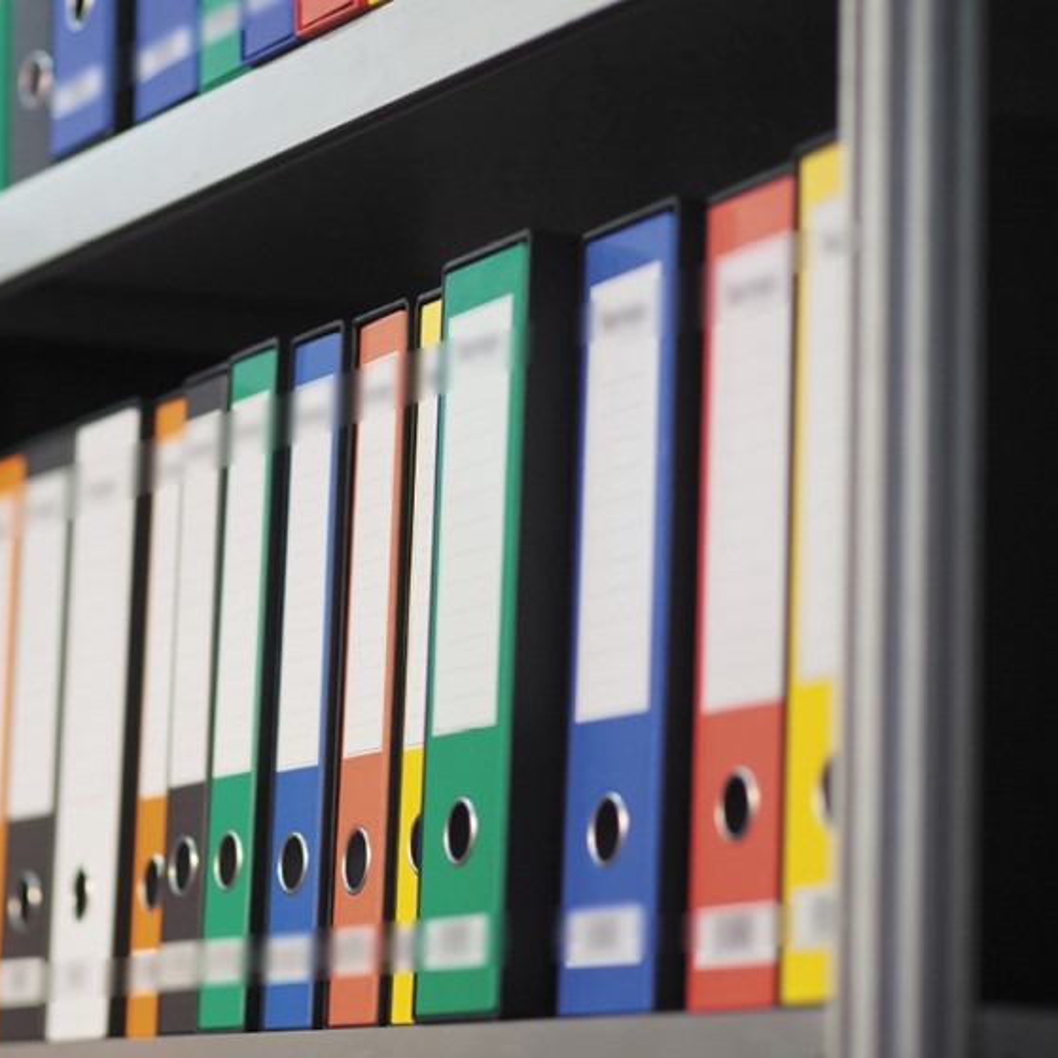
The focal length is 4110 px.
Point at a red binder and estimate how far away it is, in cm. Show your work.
Pixel: (744, 595)
Opposite edges: (733, 1004), (761, 180)
Span in pixels = √((761 - 733)² + (1004 - 180)²) = 824 px
True span ≈ 31.5 cm
Distance = focal length · true span / span in pixels = 4110 · 31.5 / 824 = 157.1 cm
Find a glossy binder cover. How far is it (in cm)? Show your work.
Pixel: (818, 568)
Opposite edges: (803, 1000), (833, 144)
Span in pixels = √((833 - 803)² + (1000 - 144)²) = 857 px
True span ≈ 31.9 cm
Distance = focal length · true span / span in pixels = 4110 · 31.9 / 857 = 153.0 cm
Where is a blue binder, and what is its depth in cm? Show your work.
Pixel: (633, 617)
Opposite edges: (621, 1009), (655, 209)
Span in pixels = √((655 - 621)² + (1009 - 209)²) = 801 px
True span ≈ 31.9 cm
Distance = focal length · true span / span in pixels = 4110 · 31.9 / 801 = 163.7 cm
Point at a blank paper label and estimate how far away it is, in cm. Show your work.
Pixel: (746, 476)
Opposite edges: (739, 706), (758, 245)
Span in pixels = √((758 - 739)² + (706 - 245)²) = 461 px
True span ≈ 17.7 cm
Distance = focal length · true span / span in pixels = 4110 · 17.7 / 461 = 157.8 cm
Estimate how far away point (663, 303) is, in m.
1.642
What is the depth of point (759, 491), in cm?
156.8
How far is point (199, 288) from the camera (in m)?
2.164
